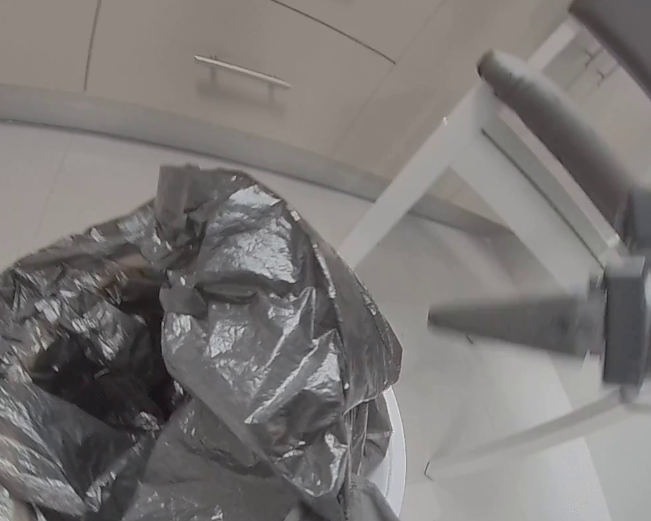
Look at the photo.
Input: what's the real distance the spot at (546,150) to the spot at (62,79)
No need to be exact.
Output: 63 cm.
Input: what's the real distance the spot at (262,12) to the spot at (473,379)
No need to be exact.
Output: 79 cm.
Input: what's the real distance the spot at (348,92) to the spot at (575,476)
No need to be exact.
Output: 107 cm.
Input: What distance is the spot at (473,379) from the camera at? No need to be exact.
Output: 68 cm.
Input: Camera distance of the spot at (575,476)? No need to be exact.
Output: 65 cm.
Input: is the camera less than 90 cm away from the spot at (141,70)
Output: Yes.
